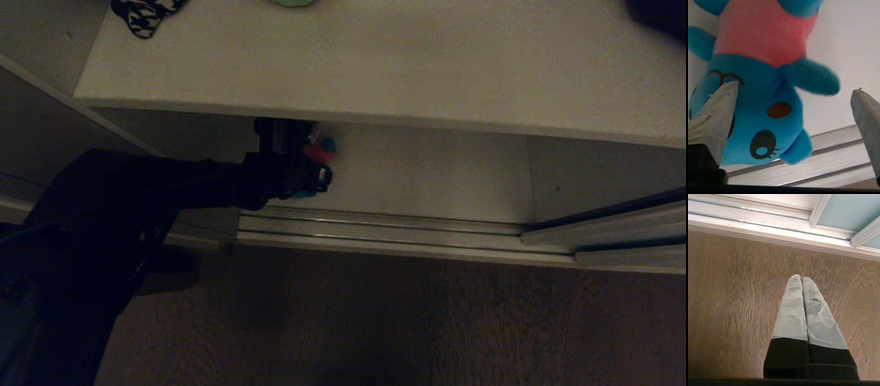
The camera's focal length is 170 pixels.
Which sits closer to the camera, the teal plush toy near column 757, row 106 or point column 838, row 45, in this frame?
(A) the teal plush toy near column 757, row 106
(B) point column 838, row 45
=> (A)
How far is point column 705, row 42 from me, looking through this camera?
(A) 0.260m
(B) 0.172m
=> (B)
How far is the teal plush toy near column 757, row 106 from point column 756, row 21?
(A) 0.033m
(B) 0.152m
(C) 0.325m
(D) 0.071m
=> (D)
I'd like the distance from the camera to point column 845, row 172.
(A) 0.853m
(B) 0.260m
(C) 0.143m
(D) 0.471m
=> (B)
i need the depth for point column 703, row 43
(A) 0.052m
(B) 0.313m
(C) 0.094m
(D) 0.172m
=> (D)
I need to know: is point column 828, row 144 over 0.53m from the camera?
(A) Yes
(B) No
=> (B)
how far away is point column 756, row 21 from the camera in this shot
(A) 0.061m
(B) 0.039m
(C) 0.093m
(D) 0.144m
=> (D)
How long would a straight line from point column 703, row 43 to point column 787, row 102 be?
(A) 0.072m
(B) 0.106m
=> (B)
